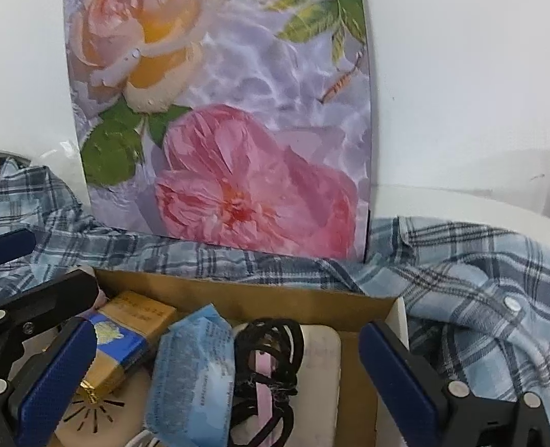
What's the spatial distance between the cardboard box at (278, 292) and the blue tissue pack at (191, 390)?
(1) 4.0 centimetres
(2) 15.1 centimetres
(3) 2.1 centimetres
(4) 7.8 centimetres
4
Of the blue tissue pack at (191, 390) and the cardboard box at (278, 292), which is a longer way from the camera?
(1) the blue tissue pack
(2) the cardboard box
2
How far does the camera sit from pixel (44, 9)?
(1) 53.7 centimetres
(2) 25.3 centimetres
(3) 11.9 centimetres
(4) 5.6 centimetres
2
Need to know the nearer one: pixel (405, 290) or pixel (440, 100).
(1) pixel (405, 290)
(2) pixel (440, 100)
1
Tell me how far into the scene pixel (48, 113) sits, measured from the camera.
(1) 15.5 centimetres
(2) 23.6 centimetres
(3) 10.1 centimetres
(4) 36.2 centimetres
4
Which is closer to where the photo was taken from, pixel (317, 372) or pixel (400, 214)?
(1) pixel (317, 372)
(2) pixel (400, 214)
1
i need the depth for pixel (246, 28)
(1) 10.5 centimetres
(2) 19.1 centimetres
2
